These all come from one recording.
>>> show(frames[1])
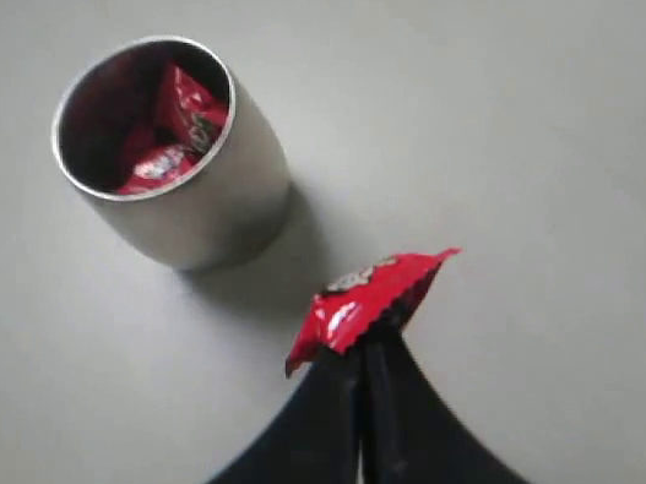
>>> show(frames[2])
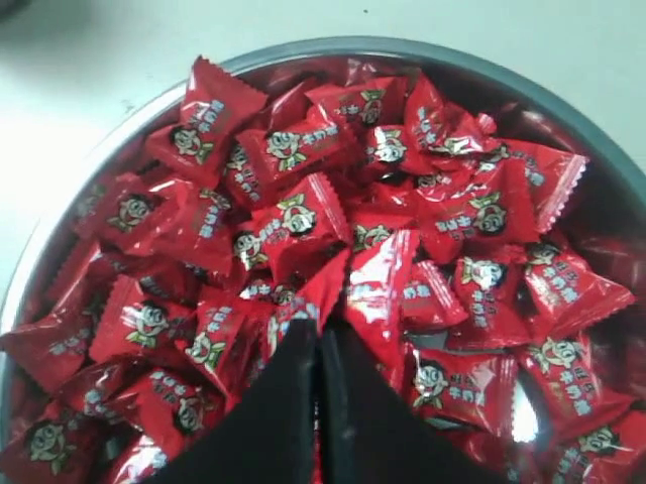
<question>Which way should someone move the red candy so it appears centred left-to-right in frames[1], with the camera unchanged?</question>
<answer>right</answer>
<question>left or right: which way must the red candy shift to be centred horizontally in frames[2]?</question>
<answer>left</answer>
